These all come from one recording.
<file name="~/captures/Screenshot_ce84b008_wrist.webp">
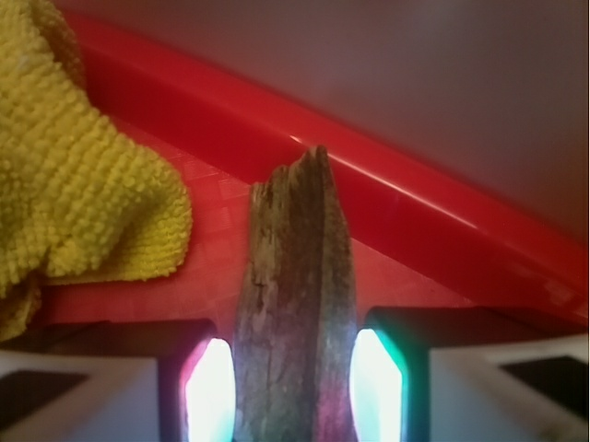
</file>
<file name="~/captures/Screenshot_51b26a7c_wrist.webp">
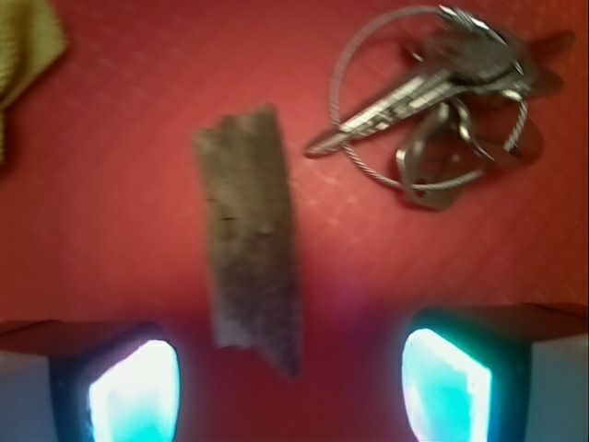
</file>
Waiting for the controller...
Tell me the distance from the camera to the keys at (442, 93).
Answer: 7.9 cm
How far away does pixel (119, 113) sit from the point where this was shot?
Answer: 9.5 cm
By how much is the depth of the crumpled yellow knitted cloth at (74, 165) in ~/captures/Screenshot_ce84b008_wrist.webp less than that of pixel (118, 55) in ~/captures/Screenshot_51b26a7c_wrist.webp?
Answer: 3.9 cm
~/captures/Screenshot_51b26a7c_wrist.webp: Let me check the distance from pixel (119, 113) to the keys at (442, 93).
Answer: 9.8 cm
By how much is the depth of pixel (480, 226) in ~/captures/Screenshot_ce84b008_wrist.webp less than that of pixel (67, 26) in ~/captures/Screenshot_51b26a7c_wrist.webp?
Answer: 2.1 cm
